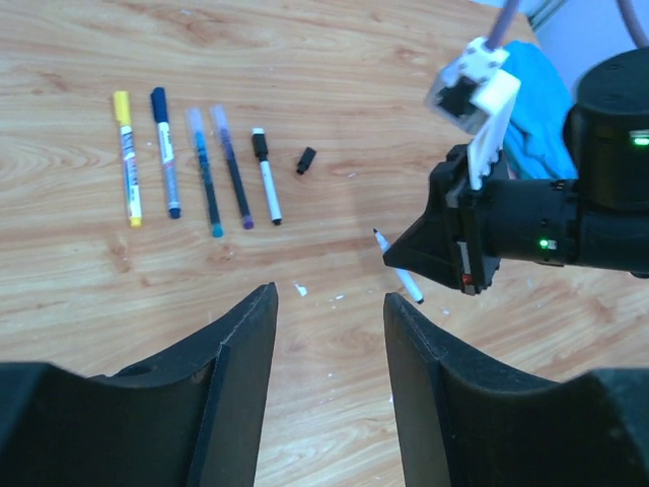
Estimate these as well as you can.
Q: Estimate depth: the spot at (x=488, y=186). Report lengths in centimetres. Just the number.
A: 26.8
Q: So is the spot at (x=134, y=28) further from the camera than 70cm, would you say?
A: no
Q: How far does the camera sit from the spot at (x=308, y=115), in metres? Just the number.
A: 0.479
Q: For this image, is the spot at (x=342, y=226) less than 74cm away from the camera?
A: yes
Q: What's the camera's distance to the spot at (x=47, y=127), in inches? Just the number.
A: 13.8
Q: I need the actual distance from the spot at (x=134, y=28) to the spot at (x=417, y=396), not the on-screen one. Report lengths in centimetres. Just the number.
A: 48.6
